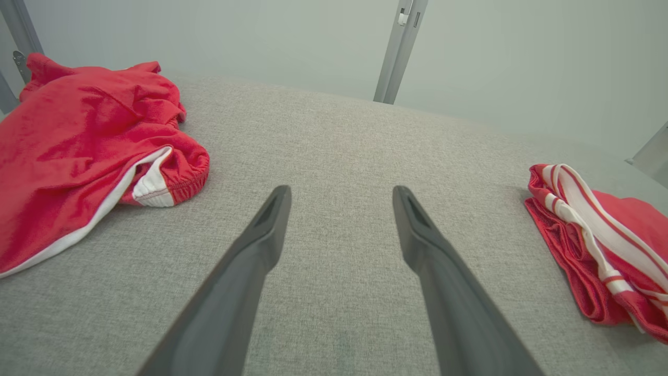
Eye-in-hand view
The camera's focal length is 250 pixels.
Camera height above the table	178 mm
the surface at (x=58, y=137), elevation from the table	32 mm
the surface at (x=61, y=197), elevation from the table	23 mm
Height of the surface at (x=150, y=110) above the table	16 mm
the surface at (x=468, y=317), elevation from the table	121 mm
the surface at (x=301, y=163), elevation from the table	0 mm
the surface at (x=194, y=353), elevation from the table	111 mm
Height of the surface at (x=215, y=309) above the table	112 mm
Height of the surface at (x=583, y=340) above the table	0 mm
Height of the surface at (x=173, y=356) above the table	112 mm
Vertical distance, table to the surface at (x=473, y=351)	121 mm
